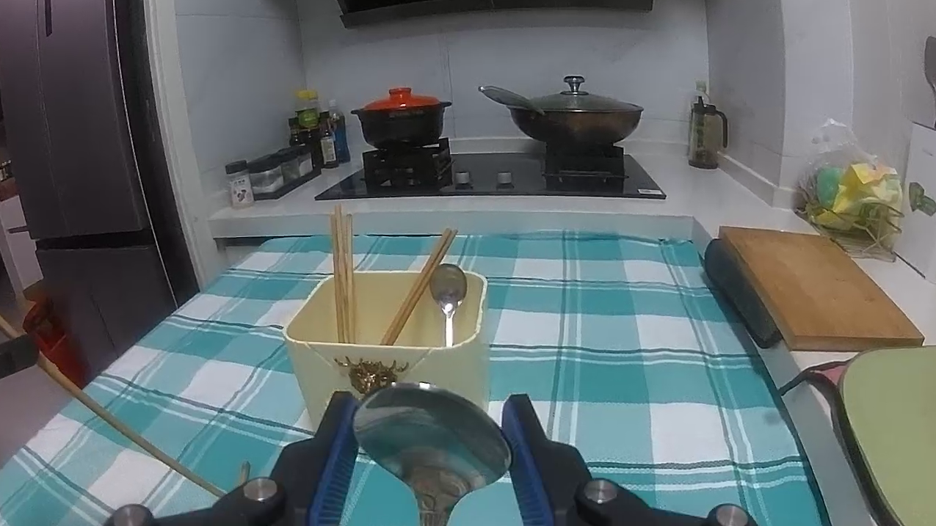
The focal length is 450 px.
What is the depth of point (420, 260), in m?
0.757
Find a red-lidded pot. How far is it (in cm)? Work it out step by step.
Position in the image: (405, 119)
Opposite edges: (359, 119), (442, 115)
Size in the image = sqrt((442 - 359)^2 + (119 - 115)^2) = 83 px
True size: about 19.8 cm
Distance = focal length * true size / size in the image = 450 * 19.8 / 83 = 107.3 cm
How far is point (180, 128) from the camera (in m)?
0.837
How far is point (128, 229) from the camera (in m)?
0.982
